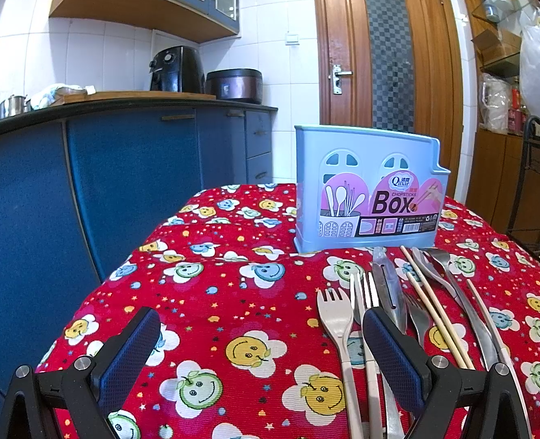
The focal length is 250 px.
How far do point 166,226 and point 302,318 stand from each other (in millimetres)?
267

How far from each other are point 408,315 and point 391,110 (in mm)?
1392

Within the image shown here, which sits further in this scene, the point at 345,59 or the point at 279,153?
the point at 279,153

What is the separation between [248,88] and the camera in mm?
1180

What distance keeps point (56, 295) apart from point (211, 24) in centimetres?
145.5

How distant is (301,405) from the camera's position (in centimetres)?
11.0

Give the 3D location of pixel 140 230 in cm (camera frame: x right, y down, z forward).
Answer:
(-34.0, 2.4, 60.0)

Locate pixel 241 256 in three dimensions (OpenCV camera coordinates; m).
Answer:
(-0.032, 0.042, 0.280)

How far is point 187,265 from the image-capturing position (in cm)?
23.3

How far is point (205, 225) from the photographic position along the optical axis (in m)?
0.337

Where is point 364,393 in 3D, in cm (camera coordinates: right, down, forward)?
(5.6, 10.0, 11.3)

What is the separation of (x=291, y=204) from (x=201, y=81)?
0.893 metres

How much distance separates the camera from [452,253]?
239 millimetres

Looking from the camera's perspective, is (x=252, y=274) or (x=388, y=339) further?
(x=252, y=274)

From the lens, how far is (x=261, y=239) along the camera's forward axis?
0.316 metres

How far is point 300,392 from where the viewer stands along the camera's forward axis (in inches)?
4.62

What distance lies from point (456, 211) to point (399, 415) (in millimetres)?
438

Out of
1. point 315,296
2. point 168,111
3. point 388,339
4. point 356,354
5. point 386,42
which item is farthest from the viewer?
point 386,42

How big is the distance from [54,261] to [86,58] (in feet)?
3.011

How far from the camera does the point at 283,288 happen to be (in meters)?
0.207

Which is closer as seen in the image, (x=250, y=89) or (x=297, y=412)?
(x=297, y=412)

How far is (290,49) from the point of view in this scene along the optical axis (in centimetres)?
126.2

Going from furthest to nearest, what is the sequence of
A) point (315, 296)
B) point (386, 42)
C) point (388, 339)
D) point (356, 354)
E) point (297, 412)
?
point (386, 42) → point (315, 296) → point (356, 354) → point (297, 412) → point (388, 339)
